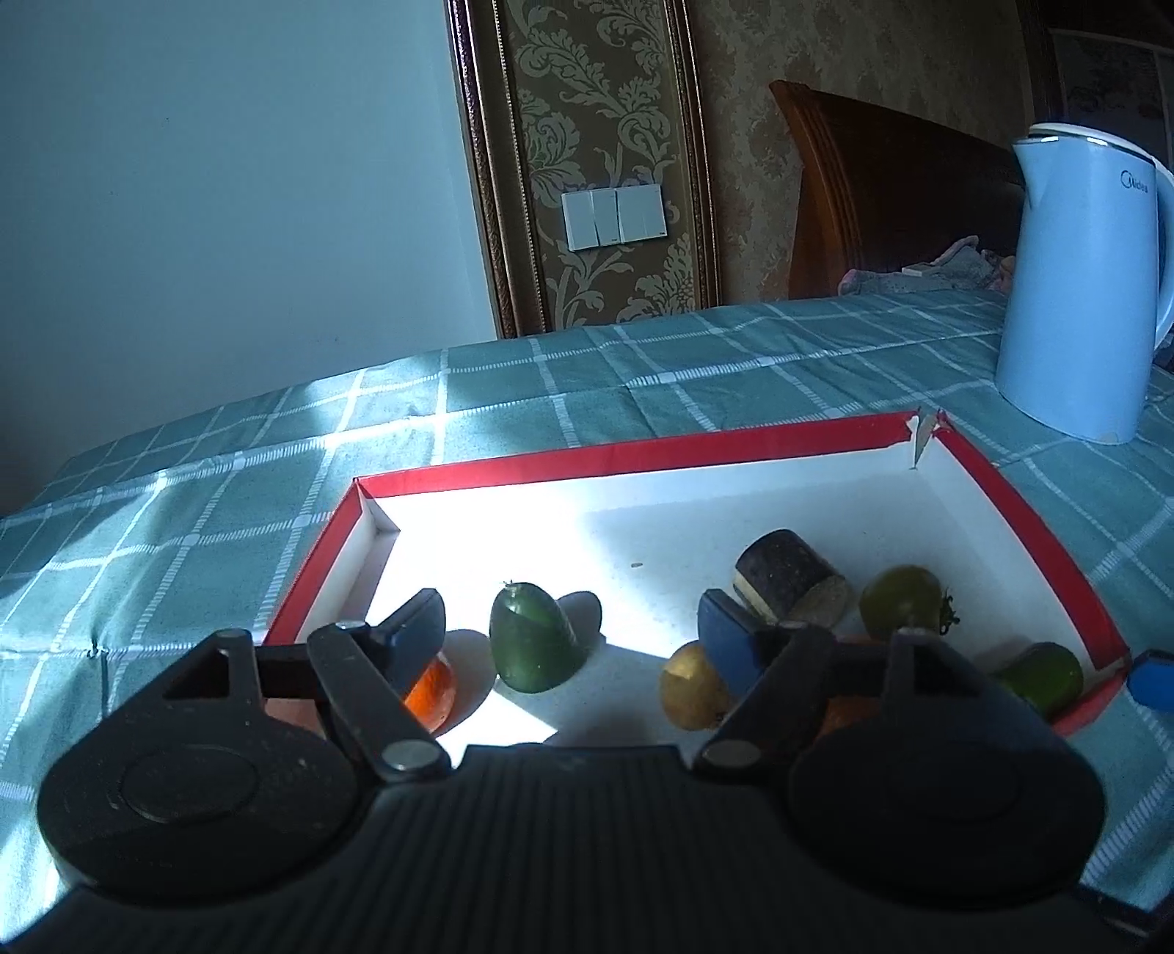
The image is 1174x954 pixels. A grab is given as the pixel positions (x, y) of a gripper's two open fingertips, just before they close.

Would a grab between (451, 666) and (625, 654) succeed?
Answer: Yes

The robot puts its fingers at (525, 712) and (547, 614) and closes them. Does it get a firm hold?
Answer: Yes

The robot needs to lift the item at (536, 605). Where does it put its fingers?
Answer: [[481, 672], [590, 638]]

